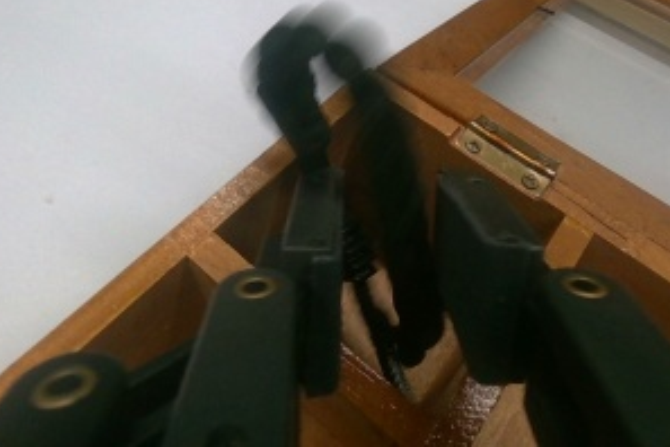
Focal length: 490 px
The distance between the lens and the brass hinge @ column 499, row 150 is 5 in.
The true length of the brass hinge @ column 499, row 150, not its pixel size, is 1 in.
